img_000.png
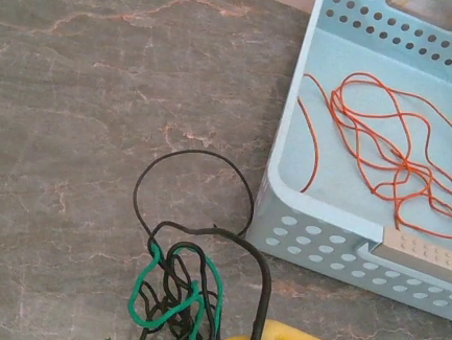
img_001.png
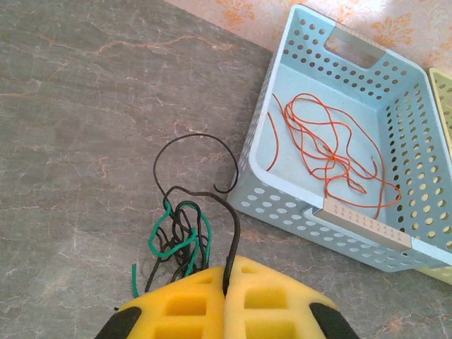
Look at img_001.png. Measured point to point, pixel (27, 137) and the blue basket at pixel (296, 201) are 0.245 m apart.
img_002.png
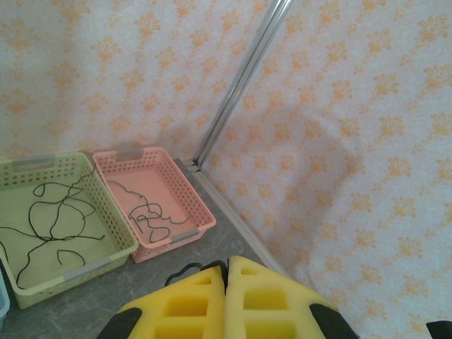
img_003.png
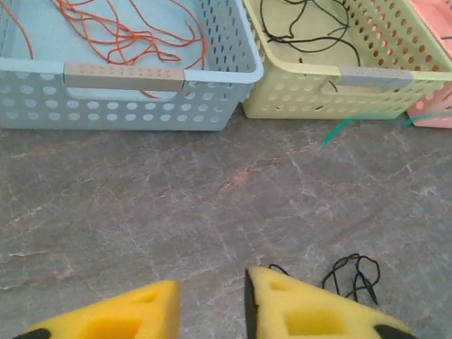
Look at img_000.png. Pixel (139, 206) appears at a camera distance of 0.274 m.
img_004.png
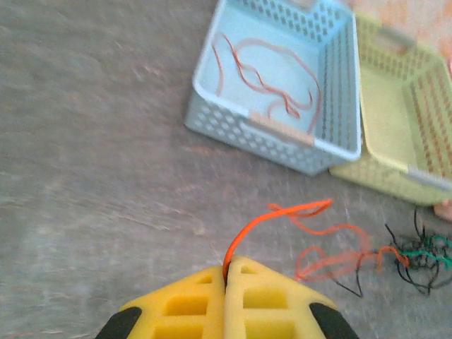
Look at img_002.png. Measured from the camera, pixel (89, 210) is 0.653 m away.
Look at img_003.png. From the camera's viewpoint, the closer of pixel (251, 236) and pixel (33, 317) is pixel (33, 317).
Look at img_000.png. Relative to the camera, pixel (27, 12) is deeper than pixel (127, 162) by 0.062 m.
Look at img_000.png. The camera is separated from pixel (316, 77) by 0.382 m.
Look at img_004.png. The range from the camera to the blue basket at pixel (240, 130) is 0.324 m.
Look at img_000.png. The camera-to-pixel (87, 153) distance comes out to 0.288 m.
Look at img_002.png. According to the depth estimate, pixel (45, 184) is 0.650 m from the camera.
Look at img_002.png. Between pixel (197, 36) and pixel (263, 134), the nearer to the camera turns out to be pixel (197, 36).
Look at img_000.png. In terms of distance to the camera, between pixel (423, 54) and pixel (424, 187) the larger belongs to pixel (423, 54).
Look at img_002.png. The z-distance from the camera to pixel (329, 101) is 0.696 m.
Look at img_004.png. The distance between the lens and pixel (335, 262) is 0.353 m.
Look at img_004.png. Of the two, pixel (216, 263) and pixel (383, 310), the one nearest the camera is pixel (216, 263).
